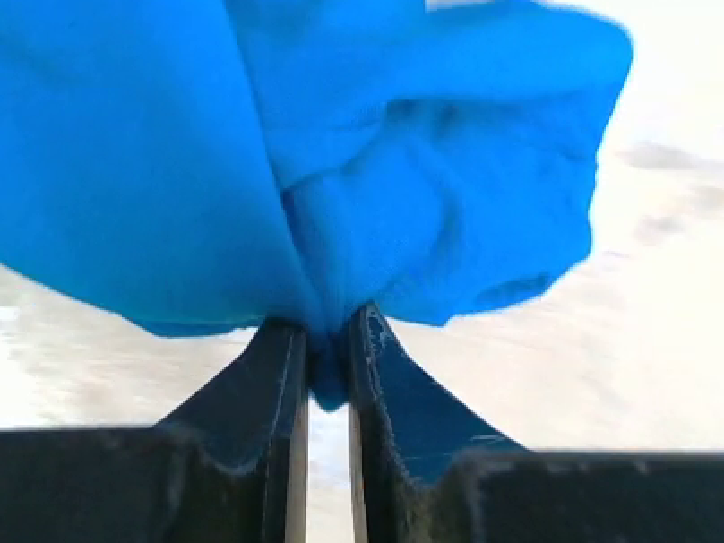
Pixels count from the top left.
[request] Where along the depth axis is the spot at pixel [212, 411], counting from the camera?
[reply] Around 8.6 cm
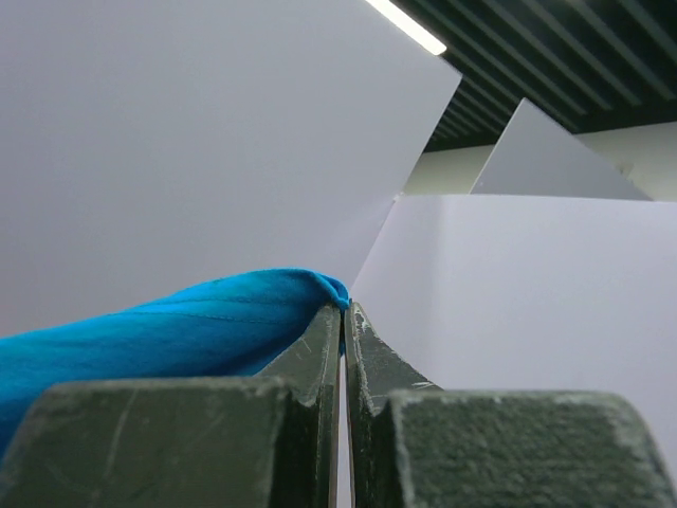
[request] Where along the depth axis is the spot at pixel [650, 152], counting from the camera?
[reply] Around 228.7 cm
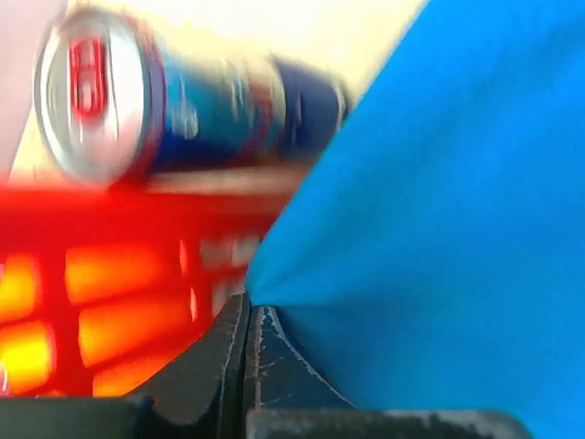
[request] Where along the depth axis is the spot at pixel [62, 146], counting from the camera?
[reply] Around 14.5 cm
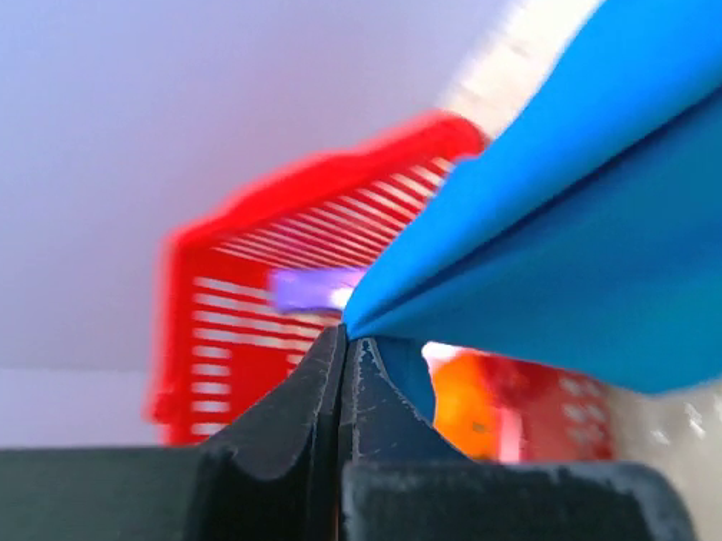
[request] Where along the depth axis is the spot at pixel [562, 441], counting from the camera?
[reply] Around 35.8 cm
